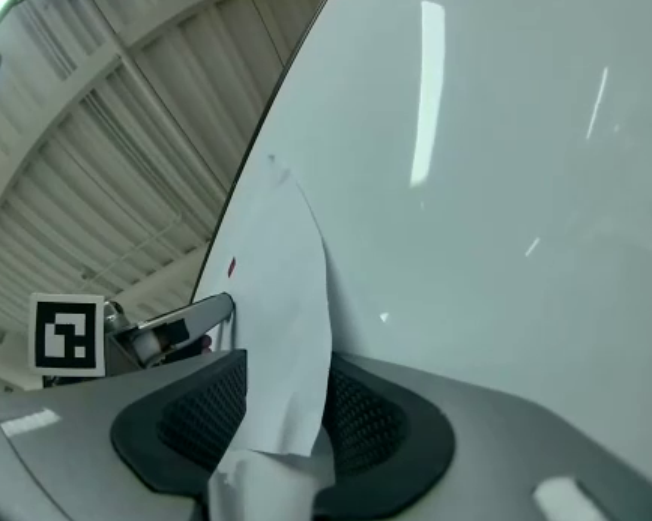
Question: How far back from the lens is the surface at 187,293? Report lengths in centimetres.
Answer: about 207.0 cm

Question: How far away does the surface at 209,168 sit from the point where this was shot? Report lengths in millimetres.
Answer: about 1351 mm

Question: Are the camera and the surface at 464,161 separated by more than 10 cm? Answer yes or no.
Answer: no

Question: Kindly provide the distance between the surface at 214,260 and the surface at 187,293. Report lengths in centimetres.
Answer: about 215.2 cm

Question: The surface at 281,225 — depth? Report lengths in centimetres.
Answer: about 14.8 cm

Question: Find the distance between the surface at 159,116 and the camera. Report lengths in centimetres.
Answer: about 96.2 cm

